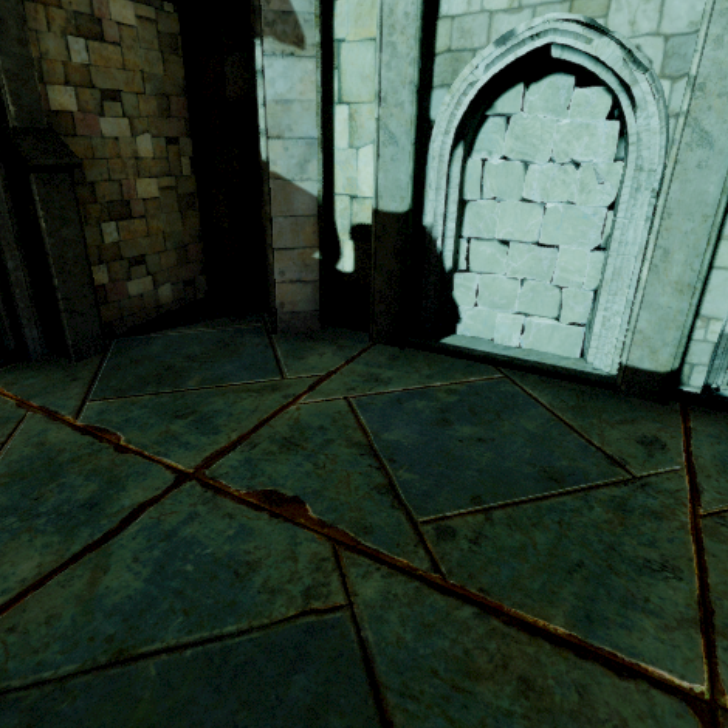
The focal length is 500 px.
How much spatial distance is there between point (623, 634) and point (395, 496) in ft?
6.11

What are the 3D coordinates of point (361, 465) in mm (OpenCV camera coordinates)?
(-34, 970, 4818)

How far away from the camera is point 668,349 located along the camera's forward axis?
19.2 ft

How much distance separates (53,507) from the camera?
4.15 meters

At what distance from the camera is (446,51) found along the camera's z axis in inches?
239

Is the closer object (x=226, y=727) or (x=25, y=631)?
(x=226, y=727)

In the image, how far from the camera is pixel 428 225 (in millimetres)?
6939

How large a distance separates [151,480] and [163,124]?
5.91 m

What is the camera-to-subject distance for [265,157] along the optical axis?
6.81 metres

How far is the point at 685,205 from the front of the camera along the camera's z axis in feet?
17.3

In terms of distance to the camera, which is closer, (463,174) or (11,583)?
(11,583)

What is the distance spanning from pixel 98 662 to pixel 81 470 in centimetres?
213

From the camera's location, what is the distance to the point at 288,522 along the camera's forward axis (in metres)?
4.08

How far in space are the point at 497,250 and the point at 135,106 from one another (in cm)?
576

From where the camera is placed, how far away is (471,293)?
740 centimetres

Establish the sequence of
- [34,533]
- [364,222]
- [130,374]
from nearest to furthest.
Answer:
[34,533] < [130,374] < [364,222]

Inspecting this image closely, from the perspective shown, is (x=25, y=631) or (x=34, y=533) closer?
(x=25, y=631)

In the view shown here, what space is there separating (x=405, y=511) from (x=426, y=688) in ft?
4.79

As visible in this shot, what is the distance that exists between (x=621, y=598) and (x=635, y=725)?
2.84 feet

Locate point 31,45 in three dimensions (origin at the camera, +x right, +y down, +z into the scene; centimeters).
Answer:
(-406, -389, 574)

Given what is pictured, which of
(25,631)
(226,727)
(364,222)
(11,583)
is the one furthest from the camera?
(364,222)

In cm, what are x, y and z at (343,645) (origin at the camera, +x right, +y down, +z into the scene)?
(-14, 174, 313)

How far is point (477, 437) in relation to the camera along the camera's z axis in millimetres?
5317
